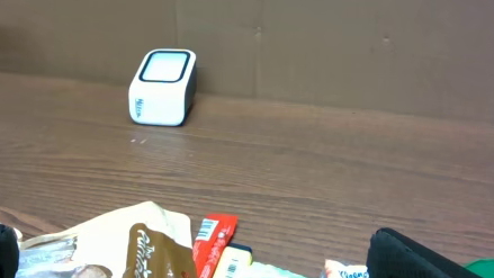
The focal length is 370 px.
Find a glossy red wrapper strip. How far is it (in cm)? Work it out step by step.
Position in the image: (218, 224)
Opposite edges: (194, 245), (219, 258)
Span in the image = √((219 − 194)² + (258 − 245)²) = 28 px
Physical span ≈ 2.5 cm
Distance = focal length × physical span / span in the image = 370 × 2.5 / 28 = 33.0 cm
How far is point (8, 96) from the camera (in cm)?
72.1
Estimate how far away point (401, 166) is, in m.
0.436
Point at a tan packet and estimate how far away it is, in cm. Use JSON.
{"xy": [111, 266], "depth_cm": 26.9}
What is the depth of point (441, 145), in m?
0.473
